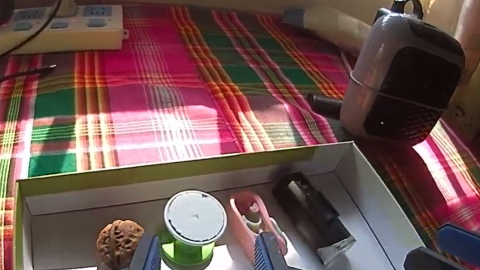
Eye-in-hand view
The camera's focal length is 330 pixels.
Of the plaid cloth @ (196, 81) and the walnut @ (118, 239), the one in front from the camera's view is the walnut.
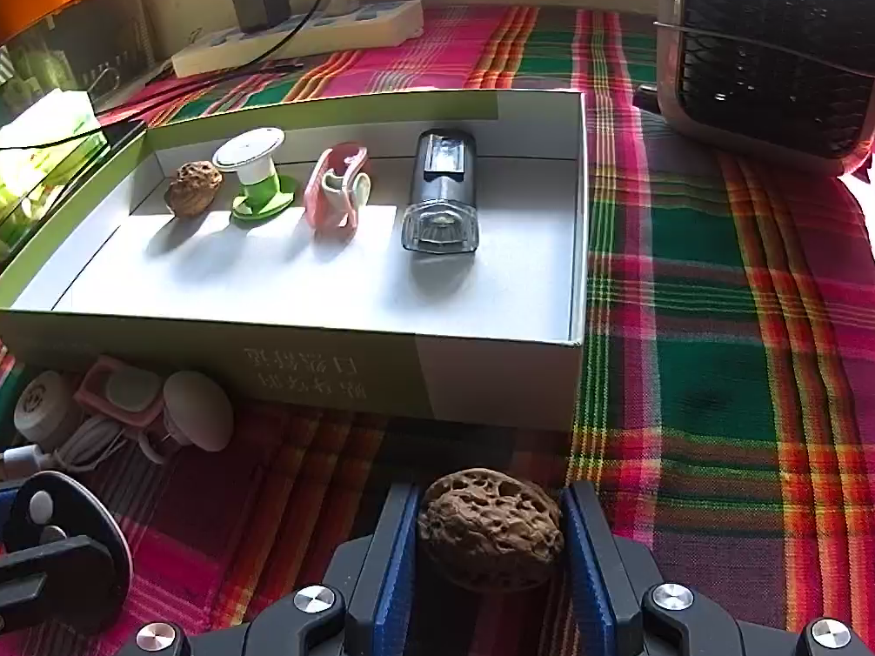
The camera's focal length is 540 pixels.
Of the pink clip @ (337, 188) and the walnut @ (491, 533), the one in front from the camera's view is the walnut.
